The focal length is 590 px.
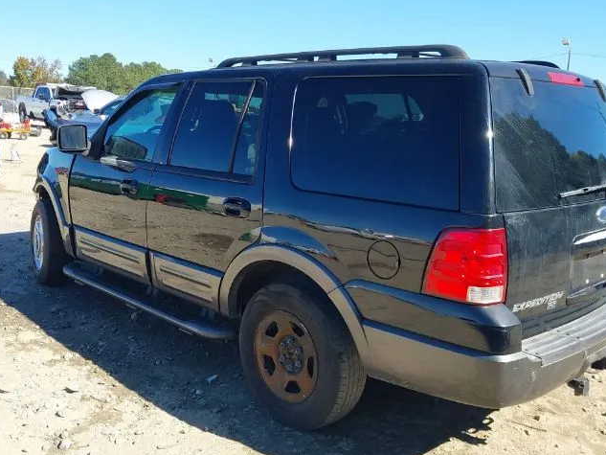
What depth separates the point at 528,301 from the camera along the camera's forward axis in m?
2.71

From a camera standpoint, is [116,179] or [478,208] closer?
[478,208]

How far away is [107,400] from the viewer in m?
3.63

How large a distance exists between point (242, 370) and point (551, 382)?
1.93 m

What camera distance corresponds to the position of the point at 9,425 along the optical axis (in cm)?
329

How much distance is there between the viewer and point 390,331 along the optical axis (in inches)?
109

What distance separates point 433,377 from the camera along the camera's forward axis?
2691mm

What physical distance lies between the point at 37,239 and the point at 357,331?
397cm

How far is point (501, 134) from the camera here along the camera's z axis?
2.60m

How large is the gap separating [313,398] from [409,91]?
166 cm

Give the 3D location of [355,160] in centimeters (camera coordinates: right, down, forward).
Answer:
(26, -34, 293)

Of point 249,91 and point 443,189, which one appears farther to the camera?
point 249,91

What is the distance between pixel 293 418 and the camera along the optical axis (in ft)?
10.8

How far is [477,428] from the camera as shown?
11.4 feet

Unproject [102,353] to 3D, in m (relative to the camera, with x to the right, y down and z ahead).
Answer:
(-1.46, 0.92, 4.27)

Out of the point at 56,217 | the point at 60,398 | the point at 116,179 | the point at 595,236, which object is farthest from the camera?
the point at 56,217

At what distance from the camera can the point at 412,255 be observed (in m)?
2.65

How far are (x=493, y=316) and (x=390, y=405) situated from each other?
4.53 ft

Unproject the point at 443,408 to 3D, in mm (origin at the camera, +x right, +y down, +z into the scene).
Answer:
(869, 1118, 3672)

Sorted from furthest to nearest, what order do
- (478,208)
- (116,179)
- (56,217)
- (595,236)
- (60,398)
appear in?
(56,217) → (116,179) → (60,398) → (595,236) → (478,208)

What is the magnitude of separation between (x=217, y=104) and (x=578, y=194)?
2203 mm

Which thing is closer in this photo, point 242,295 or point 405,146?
point 405,146

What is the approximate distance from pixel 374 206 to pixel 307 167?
52 cm
